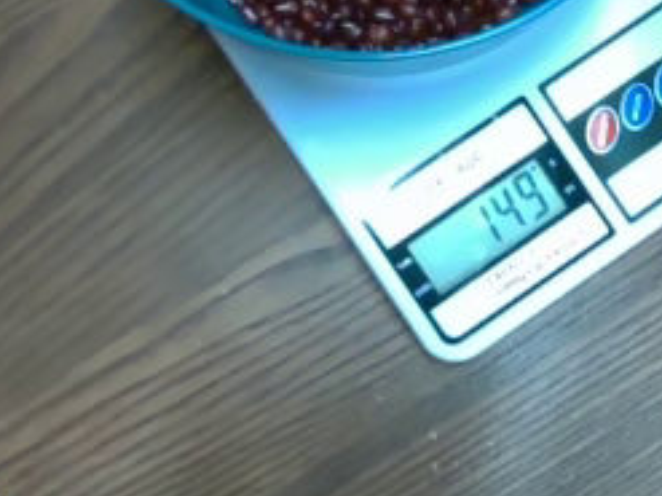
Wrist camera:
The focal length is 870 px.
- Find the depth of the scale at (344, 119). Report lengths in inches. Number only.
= 11.4
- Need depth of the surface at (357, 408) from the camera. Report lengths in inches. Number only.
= 11.8
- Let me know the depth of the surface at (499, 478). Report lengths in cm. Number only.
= 29.1
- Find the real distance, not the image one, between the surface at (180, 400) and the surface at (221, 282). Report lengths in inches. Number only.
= 1.7
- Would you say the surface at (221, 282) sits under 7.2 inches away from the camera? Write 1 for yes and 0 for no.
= 0
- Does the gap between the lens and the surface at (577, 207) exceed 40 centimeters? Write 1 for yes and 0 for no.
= 0
